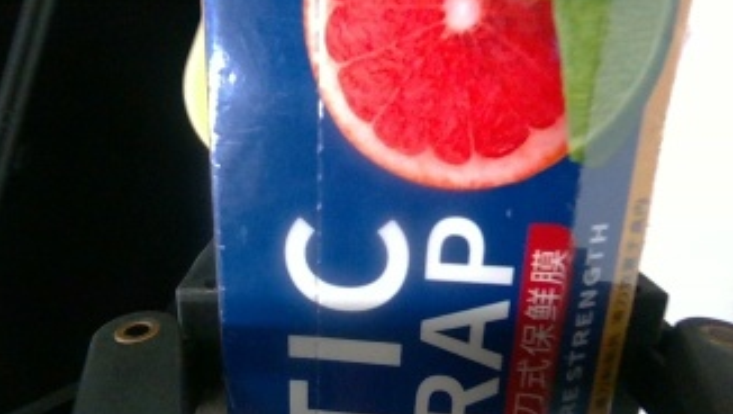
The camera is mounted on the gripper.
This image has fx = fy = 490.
**Need the farther of the spot at pixel [578, 223] and the spot at pixel [700, 91] from the camera.**
The spot at pixel [700, 91].

**Need the farther of the spot at pixel [61, 235] and the spot at pixel [291, 392] from the camera.**
The spot at pixel [61, 235].

**Need the farther of the spot at pixel [52, 235] and the spot at pixel [731, 235] from the camera.**
The spot at pixel [52, 235].

**Between the spot at pixel [731, 235] and the spot at pixel [700, 91], how far is it? A rough figure will do.**
About 3 inches.

**From the camera, how far is the spot at pixel [680, 295]? A rough figure will do.**
About 10 inches.

